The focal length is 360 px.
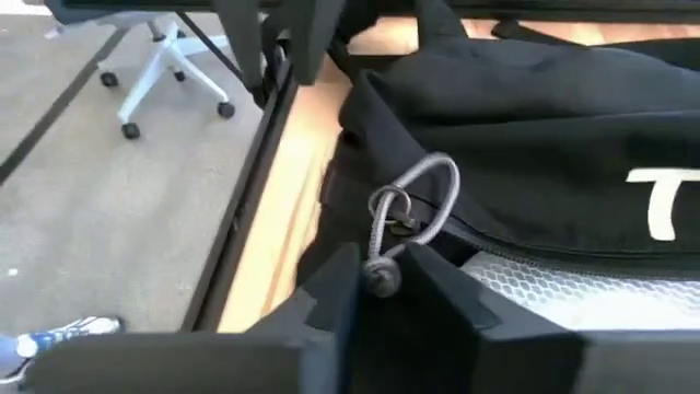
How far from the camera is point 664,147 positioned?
0.128 metres

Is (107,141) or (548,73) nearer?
(548,73)

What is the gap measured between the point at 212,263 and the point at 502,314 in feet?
0.572

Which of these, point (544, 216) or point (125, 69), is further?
point (125, 69)

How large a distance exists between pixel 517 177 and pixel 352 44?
0.725 feet

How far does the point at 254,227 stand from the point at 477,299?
0.549ft

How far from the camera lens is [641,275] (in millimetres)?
135

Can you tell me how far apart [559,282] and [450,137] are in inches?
2.87

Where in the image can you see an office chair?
[165, 66]

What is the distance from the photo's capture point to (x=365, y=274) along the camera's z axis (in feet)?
0.337

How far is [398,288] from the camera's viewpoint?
4.09 inches

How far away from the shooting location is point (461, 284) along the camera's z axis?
0.076 meters

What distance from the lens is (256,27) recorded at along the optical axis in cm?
10.9

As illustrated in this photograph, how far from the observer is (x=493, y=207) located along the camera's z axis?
0.480 ft

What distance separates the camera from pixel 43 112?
4.983 feet

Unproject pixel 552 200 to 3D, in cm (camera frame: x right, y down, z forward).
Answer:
(8.3, 0.1, 14.4)

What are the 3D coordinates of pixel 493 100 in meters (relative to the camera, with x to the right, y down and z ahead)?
(0.063, -0.043, 0.154)

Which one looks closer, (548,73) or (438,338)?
(438,338)
